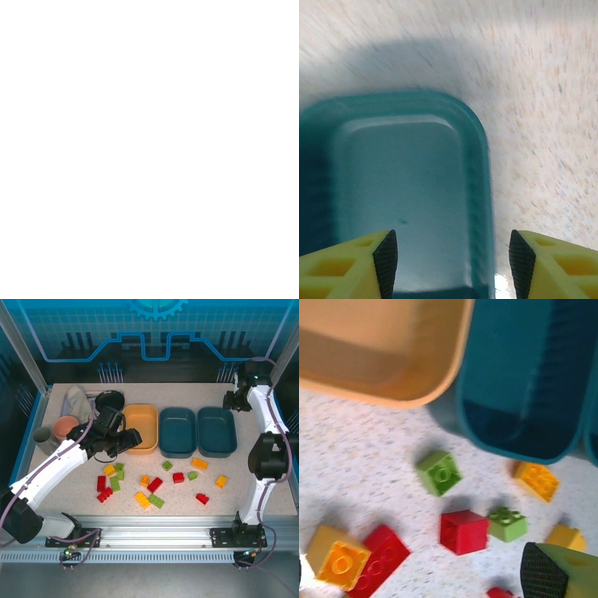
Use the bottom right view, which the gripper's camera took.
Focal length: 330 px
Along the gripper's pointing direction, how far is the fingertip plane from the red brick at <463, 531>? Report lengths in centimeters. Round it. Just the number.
17
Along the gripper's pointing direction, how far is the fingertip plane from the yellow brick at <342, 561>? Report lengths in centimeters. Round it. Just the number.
11
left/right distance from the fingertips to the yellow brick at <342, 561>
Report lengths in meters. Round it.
left by 0.05
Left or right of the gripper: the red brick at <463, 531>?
right
